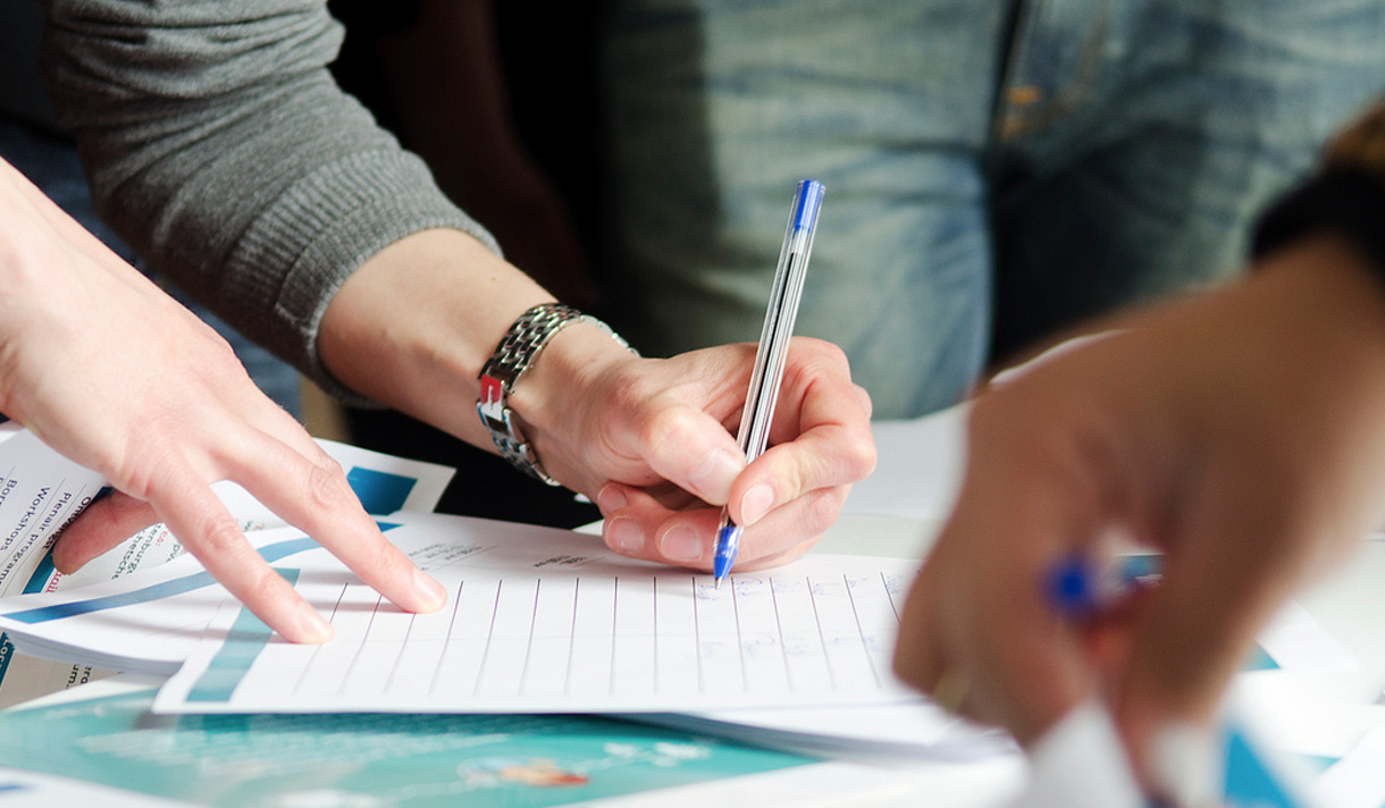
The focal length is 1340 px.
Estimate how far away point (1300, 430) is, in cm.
26.3
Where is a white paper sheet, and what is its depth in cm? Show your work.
Location: (565, 637)
Endpoints: (200, 648), (898, 620)
Size in pixels = sqrt((898 - 200)^2 + (648 - 620)^2) = 699 px
Real size ≈ 22.5 cm
Depth = focal length * real size / size in pixels = 1340 * 22.5 / 699 = 43.1 cm
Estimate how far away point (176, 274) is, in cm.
64.1
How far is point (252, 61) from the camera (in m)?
0.608
